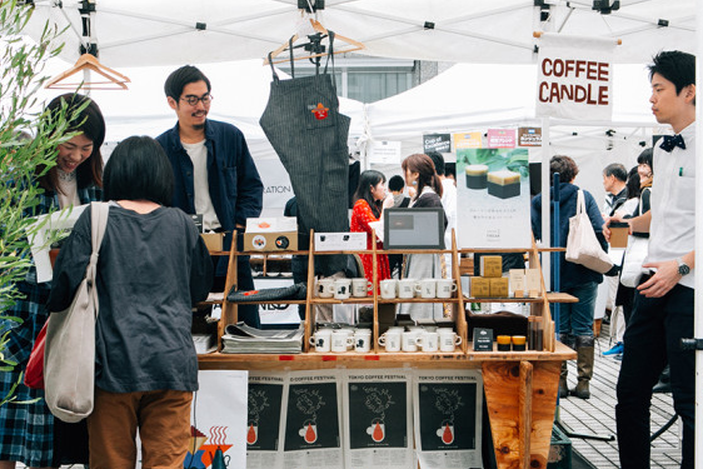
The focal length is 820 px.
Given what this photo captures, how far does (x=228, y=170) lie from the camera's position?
14.7ft

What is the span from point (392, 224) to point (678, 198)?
52.1 inches

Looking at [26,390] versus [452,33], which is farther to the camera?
[452,33]

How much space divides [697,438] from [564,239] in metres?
4.47

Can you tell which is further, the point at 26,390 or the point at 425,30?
the point at 425,30

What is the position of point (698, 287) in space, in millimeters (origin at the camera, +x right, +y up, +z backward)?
(1289, -197, -3084)

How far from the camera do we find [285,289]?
13.0 feet

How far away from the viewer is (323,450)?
408 cm

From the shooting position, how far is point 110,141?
33.2ft

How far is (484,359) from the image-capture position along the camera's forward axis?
12.5 ft

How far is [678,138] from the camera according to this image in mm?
3858

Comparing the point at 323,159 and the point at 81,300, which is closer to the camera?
the point at 81,300

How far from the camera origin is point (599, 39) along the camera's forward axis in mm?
5190

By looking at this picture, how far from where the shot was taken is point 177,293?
3194 millimetres

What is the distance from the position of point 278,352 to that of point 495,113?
5790 millimetres

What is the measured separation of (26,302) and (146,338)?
818 millimetres

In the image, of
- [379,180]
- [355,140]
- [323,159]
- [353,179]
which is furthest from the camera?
[355,140]

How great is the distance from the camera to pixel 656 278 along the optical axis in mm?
3751

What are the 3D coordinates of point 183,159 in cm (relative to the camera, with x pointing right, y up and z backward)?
(-91, 41, -441)

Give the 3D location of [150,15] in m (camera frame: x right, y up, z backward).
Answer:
(-1.65, 1.80, -6.72)

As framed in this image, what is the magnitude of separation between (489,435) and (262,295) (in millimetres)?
1408

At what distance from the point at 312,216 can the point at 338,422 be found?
1.08 meters

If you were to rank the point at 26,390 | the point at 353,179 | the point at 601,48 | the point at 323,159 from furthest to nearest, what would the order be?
the point at 353,179
the point at 601,48
the point at 323,159
the point at 26,390
